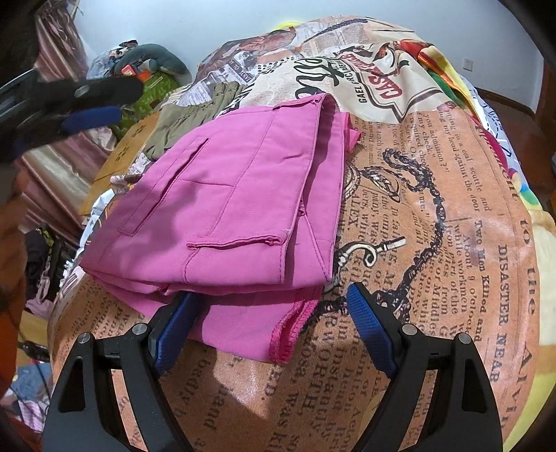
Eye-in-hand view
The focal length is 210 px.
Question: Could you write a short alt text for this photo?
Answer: A folded pink garment lies on a patterned cloth, with dark gripper fingers reaching toward it.

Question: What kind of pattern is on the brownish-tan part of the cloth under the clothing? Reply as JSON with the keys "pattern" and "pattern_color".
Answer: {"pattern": "curling, vine-like scrollwork", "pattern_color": "black"}

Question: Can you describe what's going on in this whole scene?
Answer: A piece of pink clothing is folded over on a surface covered with a colorful patterned cloth, and dark gripper fingers reach in from the bottom. More fabric is spread out behind it, and other items are piled up in the background at the left. A pale wall with an outlet is visible at the back.

Question: How far is pixel column 339, row 77 away from the bed at column 452, row 243 in cm? Reply in plain English.
Answer: Estimated: 28.4 centimetres.

Question: Which would the camera see as farther away: the bed at column 452, row 243 or pixel column 352, row 96? Reply in plain English.
Answer: Pixel column 352, row 96 is further away.

